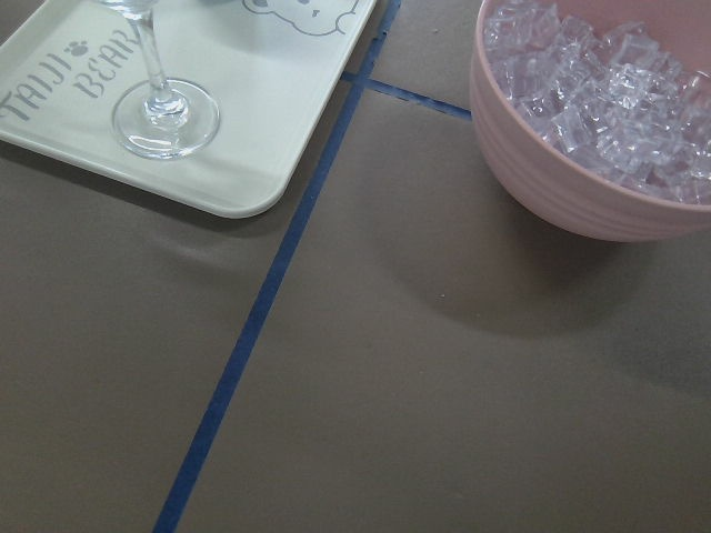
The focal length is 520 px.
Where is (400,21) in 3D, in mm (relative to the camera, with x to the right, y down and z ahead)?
(37, -205, 426)

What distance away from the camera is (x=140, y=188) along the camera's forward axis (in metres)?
0.328

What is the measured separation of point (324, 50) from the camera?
400 millimetres

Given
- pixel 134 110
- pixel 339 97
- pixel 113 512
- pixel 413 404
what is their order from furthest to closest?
pixel 339 97 > pixel 134 110 > pixel 413 404 > pixel 113 512

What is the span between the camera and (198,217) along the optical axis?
324 mm

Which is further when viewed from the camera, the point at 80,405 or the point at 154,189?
the point at 154,189

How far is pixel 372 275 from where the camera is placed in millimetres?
320

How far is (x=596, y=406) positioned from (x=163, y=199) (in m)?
0.290

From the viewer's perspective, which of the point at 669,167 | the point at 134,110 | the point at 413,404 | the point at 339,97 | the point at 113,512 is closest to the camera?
the point at 113,512

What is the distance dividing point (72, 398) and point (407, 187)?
236 millimetres

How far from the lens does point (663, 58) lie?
344 mm

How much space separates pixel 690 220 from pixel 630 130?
0.077 m

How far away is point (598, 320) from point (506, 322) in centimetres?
6.1

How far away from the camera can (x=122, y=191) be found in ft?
1.070

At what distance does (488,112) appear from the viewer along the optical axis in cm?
28.5

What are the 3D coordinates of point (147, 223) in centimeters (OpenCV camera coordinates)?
(-12.8, -2.8, 31.8)

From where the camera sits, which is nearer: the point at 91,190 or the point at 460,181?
the point at 91,190

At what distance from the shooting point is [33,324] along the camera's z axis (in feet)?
0.928

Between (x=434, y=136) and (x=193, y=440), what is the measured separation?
0.257 meters

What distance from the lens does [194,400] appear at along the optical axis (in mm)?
275

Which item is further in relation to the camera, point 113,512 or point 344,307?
point 344,307

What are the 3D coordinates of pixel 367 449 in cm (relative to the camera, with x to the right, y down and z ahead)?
(0.6, 9.5, 27.4)
